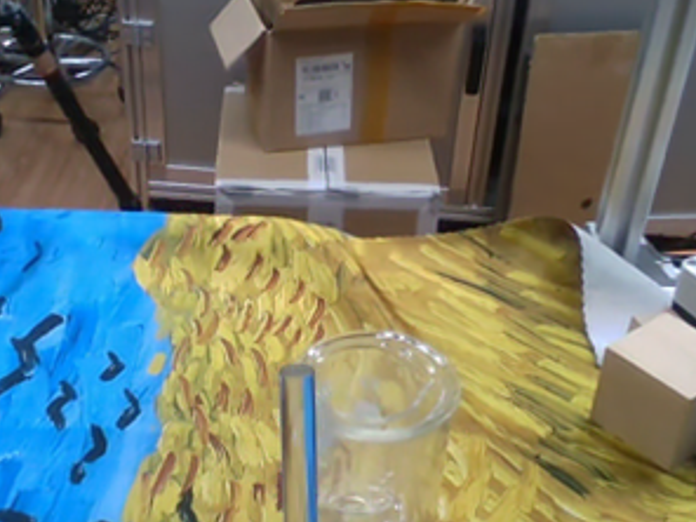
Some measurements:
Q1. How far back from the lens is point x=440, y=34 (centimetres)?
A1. about 175 centimetres

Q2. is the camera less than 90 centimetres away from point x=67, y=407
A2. yes

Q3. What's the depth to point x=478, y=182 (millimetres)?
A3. about 2068 millimetres

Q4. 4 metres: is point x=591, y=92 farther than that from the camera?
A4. no

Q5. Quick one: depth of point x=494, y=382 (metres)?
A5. about 0.68 metres

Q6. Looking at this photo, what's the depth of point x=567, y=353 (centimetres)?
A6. about 71 centimetres

